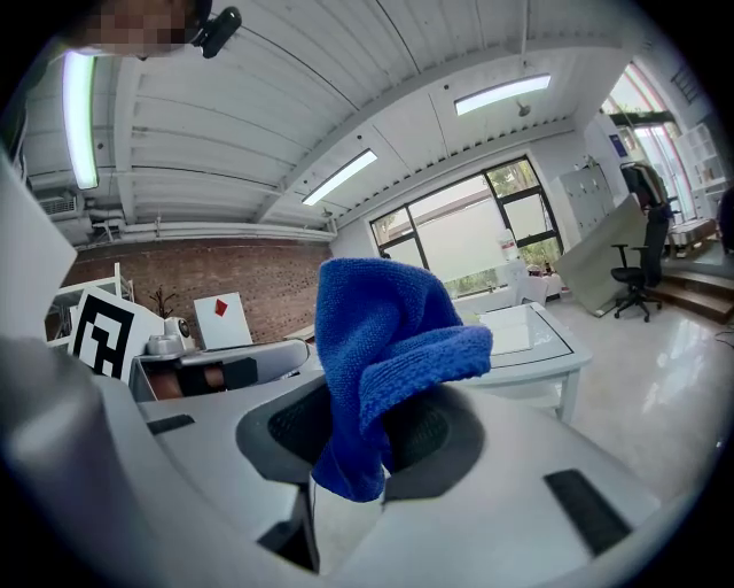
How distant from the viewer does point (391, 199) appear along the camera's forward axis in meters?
3.281

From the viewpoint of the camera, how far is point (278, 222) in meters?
3.122

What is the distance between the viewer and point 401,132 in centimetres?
176.3

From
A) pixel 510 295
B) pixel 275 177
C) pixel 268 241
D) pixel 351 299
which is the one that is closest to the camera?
pixel 351 299

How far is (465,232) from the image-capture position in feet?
9.740

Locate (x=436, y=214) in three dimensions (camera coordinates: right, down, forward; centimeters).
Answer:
(142.9, -151.0, 318.5)

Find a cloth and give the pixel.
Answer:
[377, 343]

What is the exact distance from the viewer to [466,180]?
107.34 inches

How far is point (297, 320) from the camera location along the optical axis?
3.062 meters

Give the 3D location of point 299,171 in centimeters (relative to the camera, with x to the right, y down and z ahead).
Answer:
(-81.6, -146.5, 184.4)

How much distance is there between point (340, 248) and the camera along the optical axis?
4143 mm

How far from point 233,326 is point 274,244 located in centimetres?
186.2

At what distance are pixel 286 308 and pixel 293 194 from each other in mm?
1938

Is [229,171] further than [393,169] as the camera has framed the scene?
No

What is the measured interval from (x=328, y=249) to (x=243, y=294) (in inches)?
90.47

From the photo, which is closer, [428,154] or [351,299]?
[351,299]

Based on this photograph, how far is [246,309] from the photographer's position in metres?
2.349

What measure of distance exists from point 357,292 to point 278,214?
11.438ft
